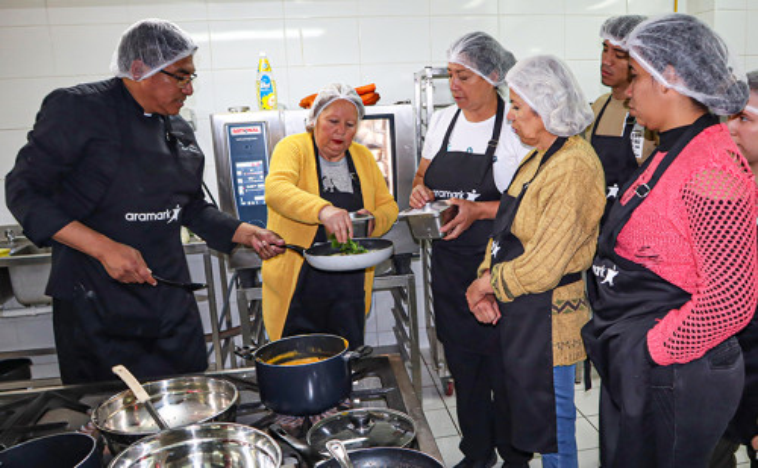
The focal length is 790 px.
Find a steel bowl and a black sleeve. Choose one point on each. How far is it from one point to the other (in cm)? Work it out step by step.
Steel bowl: pixel (169, 405), depth ≈ 164.5 cm
Black sleeve: pixel (61, 164), depth ≈ 208.4 cm
Gap across the image ≈ 67.1 cm
Depth gap = 208.4 - 164.5 = 43.9 cm
Distance = √(gap across the image² + depth gap²) = √(67.1² + 43.9²) = 80.2 cm
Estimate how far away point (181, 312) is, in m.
2.20
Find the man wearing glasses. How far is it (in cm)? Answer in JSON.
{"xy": [125, 211], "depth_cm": 215.3}
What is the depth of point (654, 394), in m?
1.87
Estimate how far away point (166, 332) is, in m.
2.17
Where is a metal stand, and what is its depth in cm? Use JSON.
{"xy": [381, 283], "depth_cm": 335.7}
